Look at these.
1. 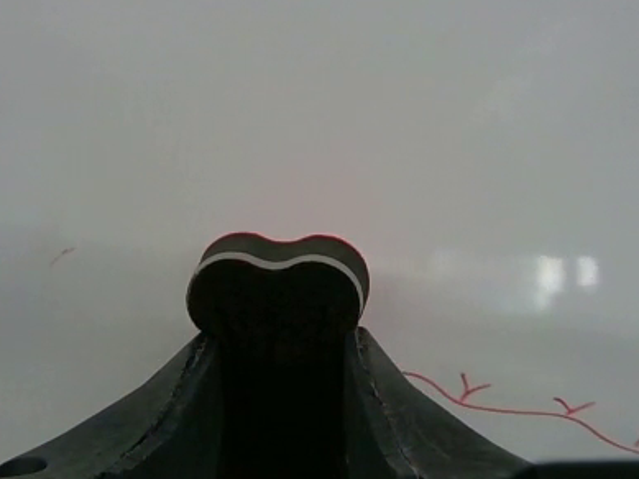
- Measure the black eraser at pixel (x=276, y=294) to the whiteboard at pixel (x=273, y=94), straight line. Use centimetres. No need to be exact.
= 6
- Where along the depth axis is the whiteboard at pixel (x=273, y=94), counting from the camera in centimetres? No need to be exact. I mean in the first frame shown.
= 17
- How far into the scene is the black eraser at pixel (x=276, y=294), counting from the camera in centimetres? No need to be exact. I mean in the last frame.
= 14
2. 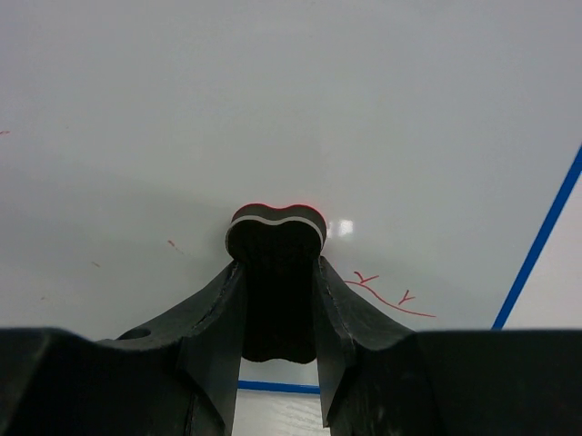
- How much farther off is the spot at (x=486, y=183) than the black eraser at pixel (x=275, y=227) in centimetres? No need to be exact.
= 3
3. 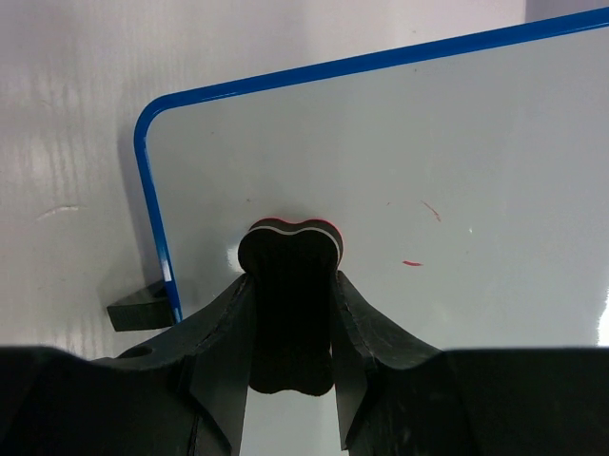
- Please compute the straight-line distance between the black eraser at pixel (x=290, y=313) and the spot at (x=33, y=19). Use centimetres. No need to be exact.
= 15
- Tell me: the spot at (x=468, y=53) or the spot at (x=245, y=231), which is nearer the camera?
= spot at (x=468, y=53)
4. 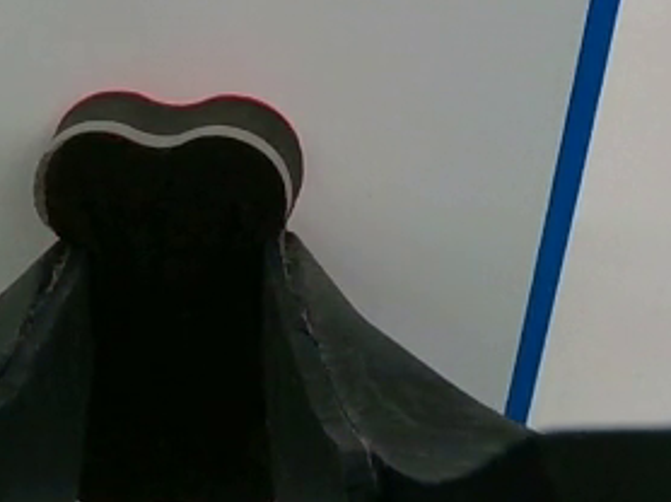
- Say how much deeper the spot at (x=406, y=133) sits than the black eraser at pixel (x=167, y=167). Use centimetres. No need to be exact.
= 4
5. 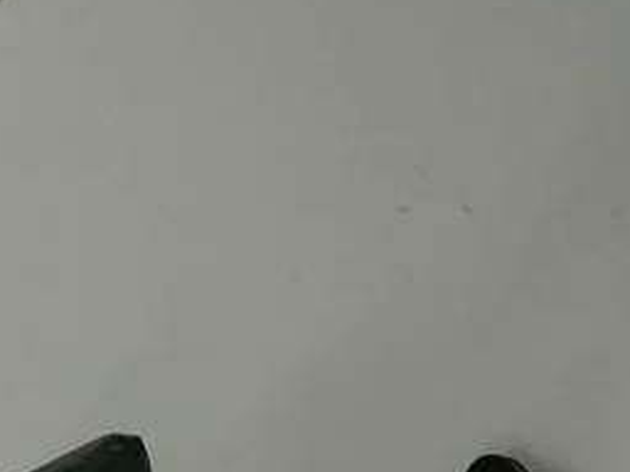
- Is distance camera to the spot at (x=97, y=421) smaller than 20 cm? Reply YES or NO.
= NO.
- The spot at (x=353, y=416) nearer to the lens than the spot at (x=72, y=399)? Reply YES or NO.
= YES.
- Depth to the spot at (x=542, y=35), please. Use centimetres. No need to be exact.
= 43
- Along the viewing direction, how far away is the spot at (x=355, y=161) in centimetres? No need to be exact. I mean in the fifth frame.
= 45
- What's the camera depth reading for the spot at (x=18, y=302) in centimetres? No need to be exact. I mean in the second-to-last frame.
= 11
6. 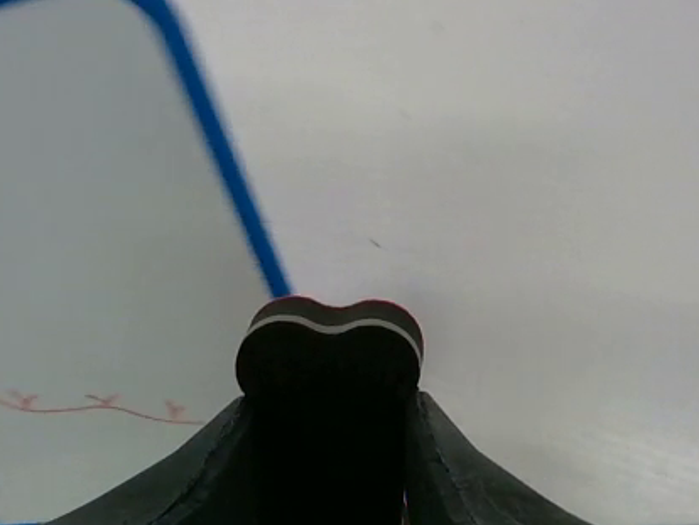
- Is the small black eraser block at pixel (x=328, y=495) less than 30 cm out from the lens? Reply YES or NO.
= YES.
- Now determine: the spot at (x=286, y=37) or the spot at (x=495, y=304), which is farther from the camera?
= spot at (x=286, y=37)
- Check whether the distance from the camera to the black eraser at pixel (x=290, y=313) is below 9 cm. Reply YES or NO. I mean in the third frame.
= NO.
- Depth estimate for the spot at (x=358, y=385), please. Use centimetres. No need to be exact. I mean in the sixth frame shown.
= 14
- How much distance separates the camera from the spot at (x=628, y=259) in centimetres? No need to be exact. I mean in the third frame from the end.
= 31
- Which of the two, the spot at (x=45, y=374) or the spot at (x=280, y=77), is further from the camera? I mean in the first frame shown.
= spot at (x=45, y=374)
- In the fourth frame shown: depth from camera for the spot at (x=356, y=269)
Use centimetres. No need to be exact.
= 18
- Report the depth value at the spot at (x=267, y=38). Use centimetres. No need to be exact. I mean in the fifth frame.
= 49
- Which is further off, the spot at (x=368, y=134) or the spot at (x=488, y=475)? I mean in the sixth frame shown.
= spot at (x=368, y=134)
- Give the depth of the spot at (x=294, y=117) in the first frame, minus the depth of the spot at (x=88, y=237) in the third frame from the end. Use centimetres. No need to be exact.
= 4
